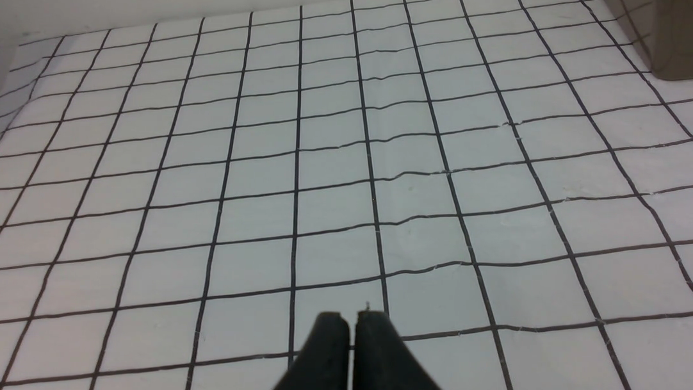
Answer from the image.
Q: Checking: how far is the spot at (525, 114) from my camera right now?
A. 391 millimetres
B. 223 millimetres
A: A
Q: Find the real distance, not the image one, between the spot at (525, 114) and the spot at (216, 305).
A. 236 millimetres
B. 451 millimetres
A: A
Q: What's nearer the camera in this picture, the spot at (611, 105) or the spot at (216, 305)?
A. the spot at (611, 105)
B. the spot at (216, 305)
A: B
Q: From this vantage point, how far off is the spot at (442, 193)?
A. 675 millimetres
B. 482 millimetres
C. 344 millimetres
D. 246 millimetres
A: C
